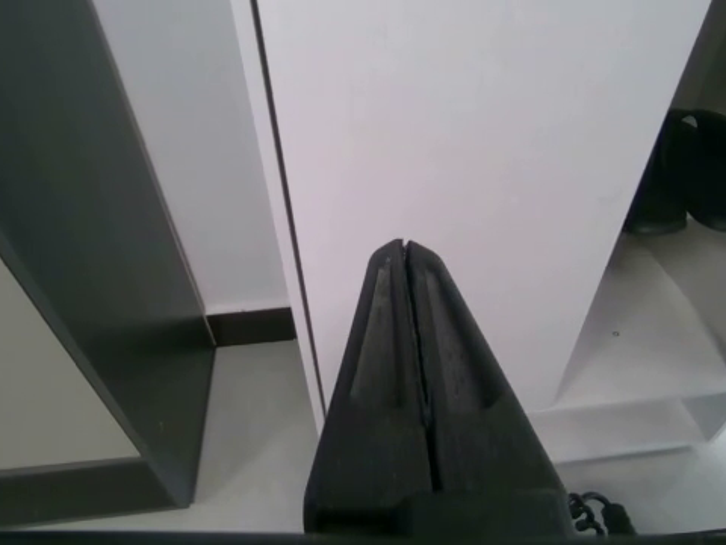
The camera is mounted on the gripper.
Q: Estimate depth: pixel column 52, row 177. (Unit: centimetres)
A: 37.9
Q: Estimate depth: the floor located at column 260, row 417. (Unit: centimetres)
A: 70.5
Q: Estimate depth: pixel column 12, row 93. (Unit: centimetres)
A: 34.2
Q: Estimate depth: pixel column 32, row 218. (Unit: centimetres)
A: 35.1
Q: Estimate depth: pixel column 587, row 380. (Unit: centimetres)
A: 56.4
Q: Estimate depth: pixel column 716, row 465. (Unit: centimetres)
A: 62.6
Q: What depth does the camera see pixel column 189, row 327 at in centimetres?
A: 67.4
